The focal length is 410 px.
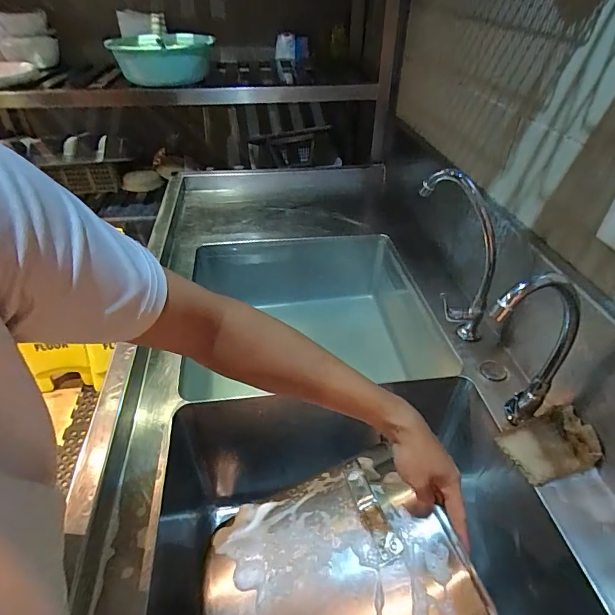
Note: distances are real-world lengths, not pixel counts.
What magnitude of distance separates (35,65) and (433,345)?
1645 millimetres

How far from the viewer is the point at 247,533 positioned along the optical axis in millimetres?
547

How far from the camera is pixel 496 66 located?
0.774m

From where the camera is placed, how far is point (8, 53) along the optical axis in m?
1.439

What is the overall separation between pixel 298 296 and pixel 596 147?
0.704 meters

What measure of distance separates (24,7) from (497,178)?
5.626 ft

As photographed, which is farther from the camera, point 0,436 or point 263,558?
point 263,558

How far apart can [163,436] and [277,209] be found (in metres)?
0.855

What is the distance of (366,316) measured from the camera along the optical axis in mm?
1080

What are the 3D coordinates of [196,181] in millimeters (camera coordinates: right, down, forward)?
(-358, -407, 1309)

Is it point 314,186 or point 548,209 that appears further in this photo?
point 314,186

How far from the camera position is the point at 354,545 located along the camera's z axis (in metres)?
0.480

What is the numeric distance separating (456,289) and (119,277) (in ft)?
2.499

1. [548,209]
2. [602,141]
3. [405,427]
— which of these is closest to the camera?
[405,427]

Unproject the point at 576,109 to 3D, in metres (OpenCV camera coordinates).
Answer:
(0.398, -0.294, 0.602)

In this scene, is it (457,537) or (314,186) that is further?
(314,186)

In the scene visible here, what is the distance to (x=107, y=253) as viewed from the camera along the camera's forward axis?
282mm

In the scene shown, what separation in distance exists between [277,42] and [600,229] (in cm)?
146.6

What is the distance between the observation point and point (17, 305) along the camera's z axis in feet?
0.767

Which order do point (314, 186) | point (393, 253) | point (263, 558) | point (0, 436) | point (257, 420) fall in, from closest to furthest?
point (0, 436) → point (263, 558) → point (257, 420) → point (393, 253) → point (314, 186)

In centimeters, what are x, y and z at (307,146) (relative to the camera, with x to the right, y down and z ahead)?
(-0.1, -66.8, 168.6)

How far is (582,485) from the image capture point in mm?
570

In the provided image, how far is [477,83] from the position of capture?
2.756 ft
